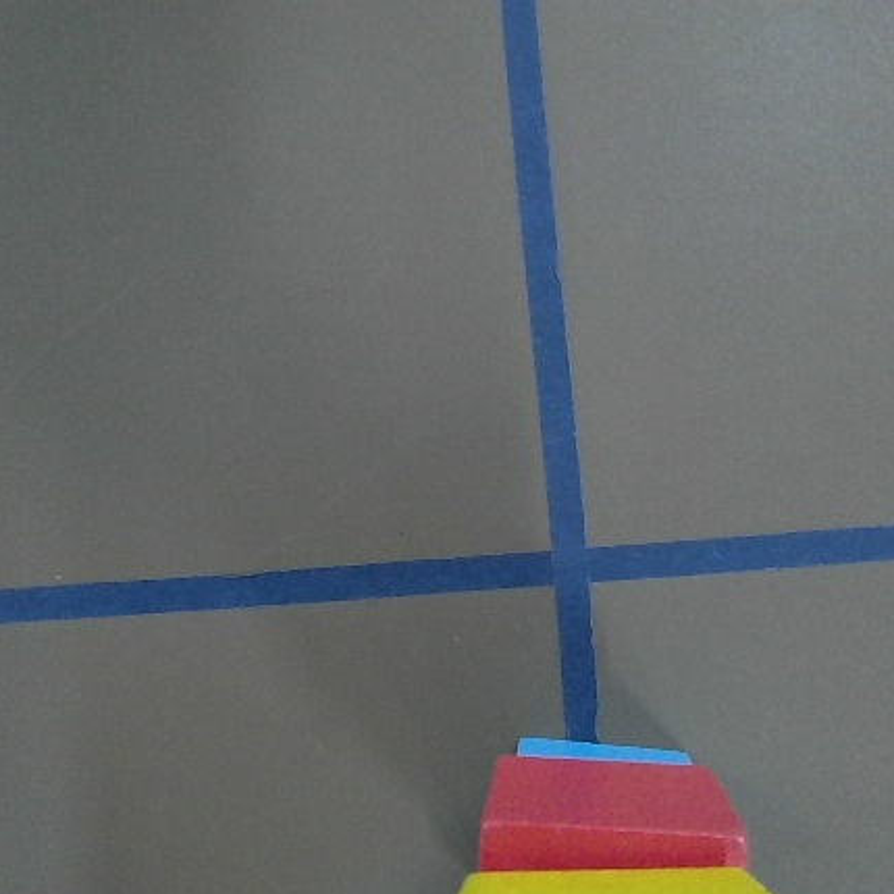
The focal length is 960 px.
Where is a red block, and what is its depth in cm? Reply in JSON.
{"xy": [558, 811], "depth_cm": 19.5}
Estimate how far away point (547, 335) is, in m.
0.28
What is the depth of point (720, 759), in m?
0.28
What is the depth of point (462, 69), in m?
0.28
